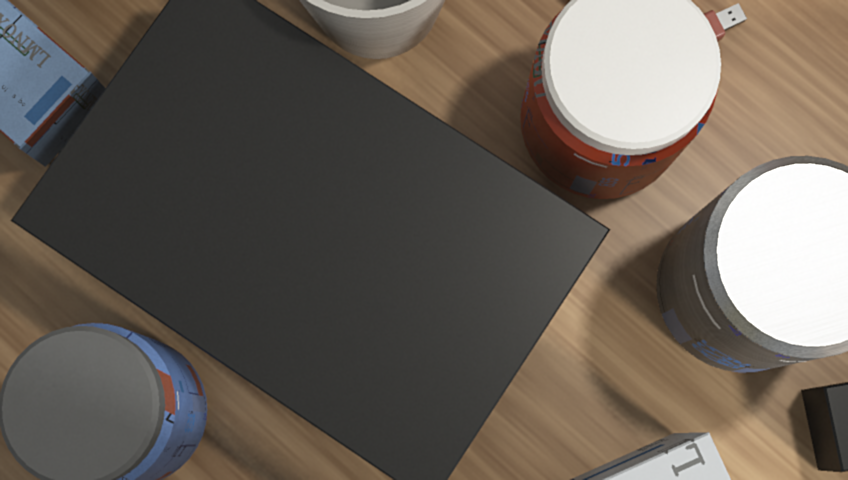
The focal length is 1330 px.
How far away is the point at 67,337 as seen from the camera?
1.590ft

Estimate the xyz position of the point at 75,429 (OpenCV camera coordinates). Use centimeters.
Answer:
(-12.6, 6.8, 48.0)

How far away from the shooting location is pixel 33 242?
589mm

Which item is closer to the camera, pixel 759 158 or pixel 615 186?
pixel 615 186

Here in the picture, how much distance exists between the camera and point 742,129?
596mm

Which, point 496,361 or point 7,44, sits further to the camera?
point 7,44

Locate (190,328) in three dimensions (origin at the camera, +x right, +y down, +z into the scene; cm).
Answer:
(-9.1, 3.4, 51.8)

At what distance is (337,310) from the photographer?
0.518 metres

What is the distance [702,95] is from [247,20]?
18.3cm

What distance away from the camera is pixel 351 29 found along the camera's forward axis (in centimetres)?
53.1

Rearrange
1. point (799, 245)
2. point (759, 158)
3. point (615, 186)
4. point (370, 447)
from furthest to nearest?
point (759, 158) > point (615, 186) > point (370, 447) > point (799, 245)

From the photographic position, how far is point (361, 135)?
0.529 meters

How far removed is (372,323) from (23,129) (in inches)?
6.80

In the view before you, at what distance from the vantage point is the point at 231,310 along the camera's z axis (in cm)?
51.9

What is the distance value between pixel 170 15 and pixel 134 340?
5.25 inches

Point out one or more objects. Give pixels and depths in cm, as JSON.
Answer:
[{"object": "can", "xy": [763, 269], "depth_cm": 47.6}]

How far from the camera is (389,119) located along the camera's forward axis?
0.530 meters

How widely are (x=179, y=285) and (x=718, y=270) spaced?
0.676 feet
